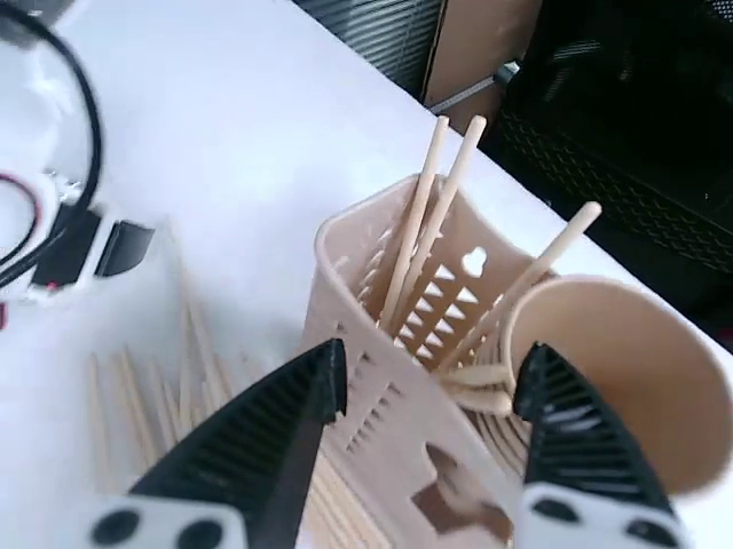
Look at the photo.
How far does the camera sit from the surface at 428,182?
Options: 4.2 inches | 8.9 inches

8.9 inches

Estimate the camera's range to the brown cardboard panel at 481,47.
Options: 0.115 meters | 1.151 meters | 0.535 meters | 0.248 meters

1.151 meters

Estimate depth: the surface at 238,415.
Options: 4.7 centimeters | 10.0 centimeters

10.0 centimeters

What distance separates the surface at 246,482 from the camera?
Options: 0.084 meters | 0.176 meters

0.084 meters

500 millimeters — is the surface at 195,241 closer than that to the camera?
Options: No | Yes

Yes

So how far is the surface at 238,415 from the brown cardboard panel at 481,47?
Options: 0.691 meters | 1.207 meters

1.207 meters

